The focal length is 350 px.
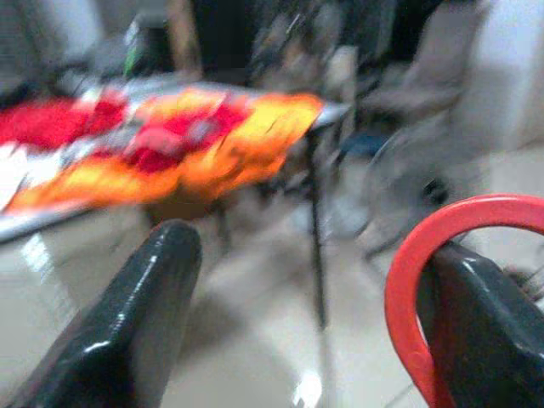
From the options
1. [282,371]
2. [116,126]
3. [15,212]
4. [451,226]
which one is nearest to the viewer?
[451,226]

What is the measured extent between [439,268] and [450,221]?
0.040 feet

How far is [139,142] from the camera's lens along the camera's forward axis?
0.590 meters

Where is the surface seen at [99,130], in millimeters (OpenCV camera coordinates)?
(-358, -149, 714)

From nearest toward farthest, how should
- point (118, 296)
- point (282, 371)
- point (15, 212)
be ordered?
point (118, 296) < point (15, 212) < point (282, 371)

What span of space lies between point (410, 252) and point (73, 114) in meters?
0.827

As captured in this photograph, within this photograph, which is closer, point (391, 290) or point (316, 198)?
point (391, 290)

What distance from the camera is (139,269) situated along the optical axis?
7.2cm

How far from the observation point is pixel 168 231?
91mm

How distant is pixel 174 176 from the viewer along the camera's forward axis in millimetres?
585

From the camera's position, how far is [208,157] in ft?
1.981

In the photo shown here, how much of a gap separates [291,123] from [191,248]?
0.657m

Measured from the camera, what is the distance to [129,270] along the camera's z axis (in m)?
0.073

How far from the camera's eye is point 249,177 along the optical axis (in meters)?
0.656

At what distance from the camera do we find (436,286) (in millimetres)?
84

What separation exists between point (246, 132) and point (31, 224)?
385 millimetres

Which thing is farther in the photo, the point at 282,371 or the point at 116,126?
the point at 282,371

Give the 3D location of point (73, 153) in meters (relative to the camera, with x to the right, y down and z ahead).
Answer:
(-0.366, -0.091, 0.633)

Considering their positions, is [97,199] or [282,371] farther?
[282,371]

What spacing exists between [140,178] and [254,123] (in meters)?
0.273

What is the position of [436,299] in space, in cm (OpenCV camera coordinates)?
(3.9, 2.3, 8.4)

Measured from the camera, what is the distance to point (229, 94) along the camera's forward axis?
3.248ft
